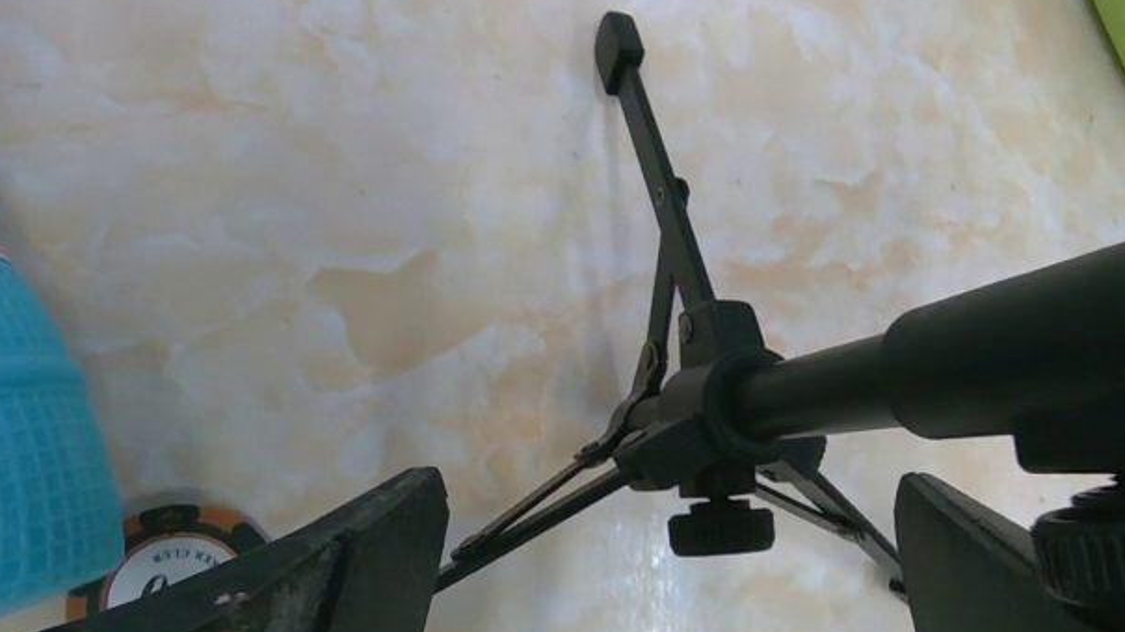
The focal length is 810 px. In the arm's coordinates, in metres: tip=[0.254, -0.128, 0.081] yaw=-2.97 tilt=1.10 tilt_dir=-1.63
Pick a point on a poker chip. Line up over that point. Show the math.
Poker chip: pixel (183, 538)
Spot straight below the gripper: (663, 494)
Gap right in the picture ≈ -0.085 m
Gap up in the picture ≈ -0.010 m
Picture right, in the arm's axes = (cos(yaw), sin(yaw)) = (cos(-2.97), sin(-2.97)) = (-0.985, -0.171)
Picture up, in the arm's axes = (-sin(yaw), cos(yaw)) = (0.171, -0.985)
Move = gap right · picture right + gap up · picture up = -0.085 · (-0.985, -0.171) + (-0.010) · (0.171, -0.985) = (0.082, 0.024) m
Goal = tip + move = (0.254, -0.128) + (0.082, 0.024) = (0.336, -0.104) m
Length of the move = √(0.082² + 0.024²) = 0.085 m
Lined up before moving (within 0.02 m)? 0.085 ≥ 0.02, so no
